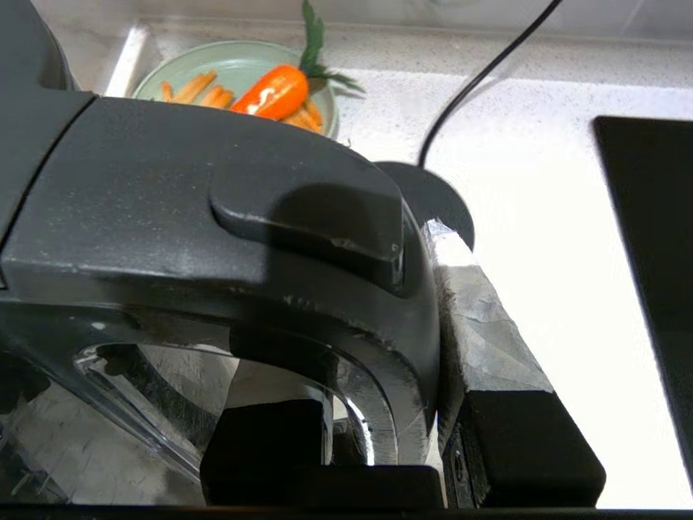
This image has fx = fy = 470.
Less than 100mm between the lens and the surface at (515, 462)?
yes
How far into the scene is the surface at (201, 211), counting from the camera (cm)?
6.8cm
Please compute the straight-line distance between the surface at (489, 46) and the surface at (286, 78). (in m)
0.222m
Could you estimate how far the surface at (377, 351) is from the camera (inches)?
3.0in
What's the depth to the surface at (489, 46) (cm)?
50.1cm
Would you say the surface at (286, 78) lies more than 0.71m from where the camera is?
no
